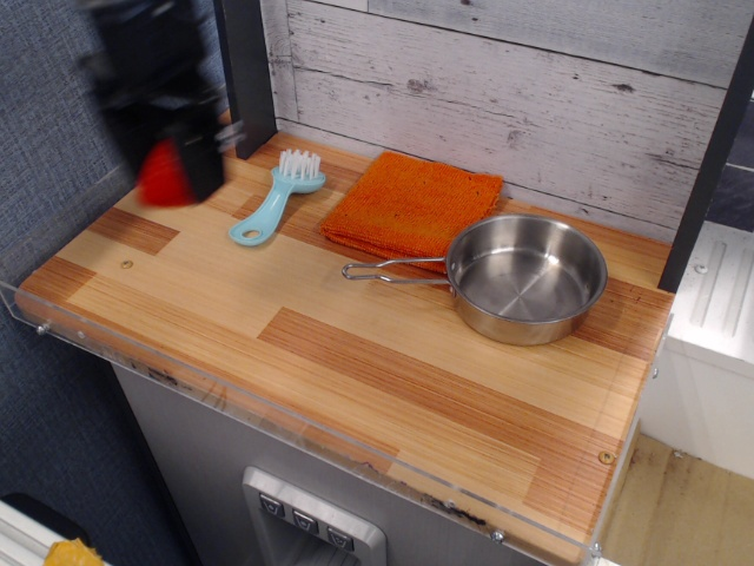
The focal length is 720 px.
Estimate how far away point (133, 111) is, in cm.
38.3
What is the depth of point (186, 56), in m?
0.361
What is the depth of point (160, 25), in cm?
34.3
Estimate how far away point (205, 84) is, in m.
0.345
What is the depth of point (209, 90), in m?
0.340
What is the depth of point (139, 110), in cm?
37.9
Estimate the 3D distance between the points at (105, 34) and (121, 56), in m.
0.012
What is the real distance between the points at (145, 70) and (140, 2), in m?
0.030
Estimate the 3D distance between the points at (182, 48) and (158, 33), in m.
0.016
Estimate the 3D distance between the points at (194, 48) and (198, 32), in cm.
0.8
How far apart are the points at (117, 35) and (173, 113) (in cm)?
4.5
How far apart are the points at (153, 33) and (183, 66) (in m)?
0.024
